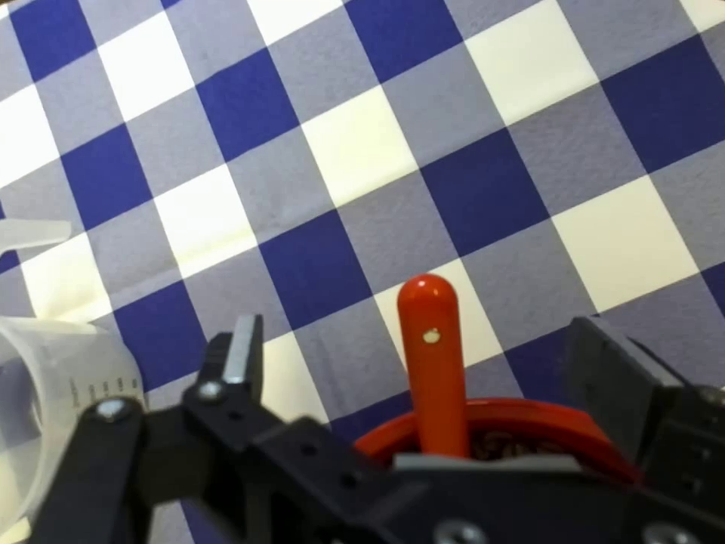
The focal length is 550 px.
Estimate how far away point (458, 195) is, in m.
0.244
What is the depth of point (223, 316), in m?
0.265
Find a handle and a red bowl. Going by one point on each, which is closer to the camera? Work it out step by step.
Handle: pixel (426, 295), depth ≈ 15.9 cm
Red bowl: pixel (544, 425), depth ≈ 18.1 cm
Depths: 15.9 < 18.1
Answer: handle
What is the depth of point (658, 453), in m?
0.091
